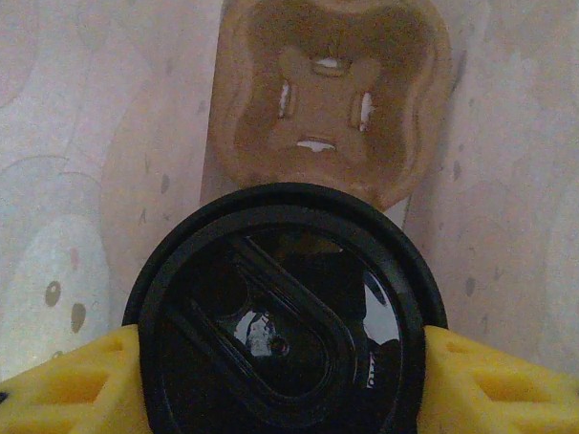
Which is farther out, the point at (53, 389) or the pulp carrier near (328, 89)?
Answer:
the pulp carrier near (328, 89)
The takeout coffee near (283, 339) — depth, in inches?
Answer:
~3.3 in
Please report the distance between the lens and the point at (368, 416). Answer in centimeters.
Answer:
~8.0 cm
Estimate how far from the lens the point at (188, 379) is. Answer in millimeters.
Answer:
~83 mm
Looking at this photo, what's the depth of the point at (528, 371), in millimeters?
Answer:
~70 mm
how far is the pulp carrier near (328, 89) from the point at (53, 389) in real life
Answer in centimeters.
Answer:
~18.3 cm
